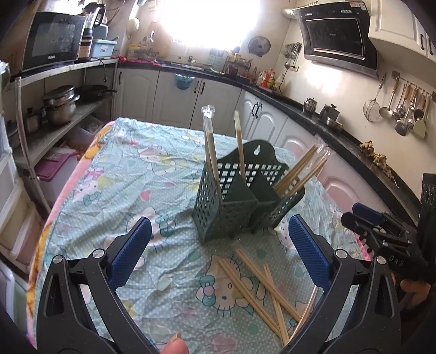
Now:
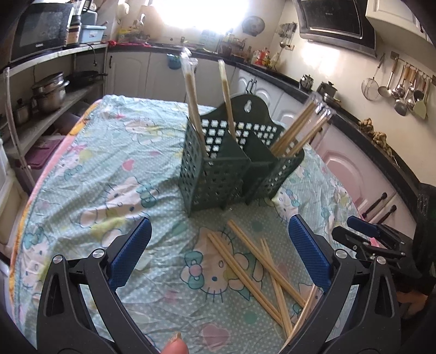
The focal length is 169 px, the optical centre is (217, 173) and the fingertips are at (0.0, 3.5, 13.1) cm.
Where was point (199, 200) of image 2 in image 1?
[212, 232]
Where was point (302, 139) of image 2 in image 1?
[303, 178]
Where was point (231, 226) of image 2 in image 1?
[238, 253]
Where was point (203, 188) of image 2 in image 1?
[216, 223]
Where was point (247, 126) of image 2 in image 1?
[255, 167]
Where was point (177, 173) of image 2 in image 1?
[191, 205]
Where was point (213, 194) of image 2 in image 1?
[224, 227]
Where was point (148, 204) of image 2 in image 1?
[166, 233]
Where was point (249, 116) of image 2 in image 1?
[257, 158]
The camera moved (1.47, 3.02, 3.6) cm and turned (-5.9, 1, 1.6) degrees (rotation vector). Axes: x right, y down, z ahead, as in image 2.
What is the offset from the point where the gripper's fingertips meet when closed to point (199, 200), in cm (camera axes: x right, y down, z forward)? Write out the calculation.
Match in image 1: (212, 232)
Lens distortion: too large to triangulate
Depth ~ 22.8 cm
Right of the camera = (x - centre x) * depth / focal length = (199 - 217) * 22.8 / 169 = -2.4 cm
Down from the camera = (y - centre y) * depth / focal length = (200 - 173) * 22.8 / 169 = 3.6 cm
Offset = (right, down, depth) - fingertips = (-2.4, 3.6, 22.8) - (0.0, 3.5, 13.1) = (-2.4, 0.1, 9.7) cm
Between the fingers? no
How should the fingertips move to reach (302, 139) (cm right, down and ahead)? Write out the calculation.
Match in image 1: (303, 178)
Lens distortion: too large to triangulate
Depth ~ 24.1 cm
Right of the camera ~ 13.5 cm
Down from the camera ~ -5.5 cm
Offset = (right, down, depth) - fingertips = (13.5, -5.5, 24.1) - (0.0, 3.5, 13.1) = (13.5, -9.0, 11.0) cm
Between the fingers? no
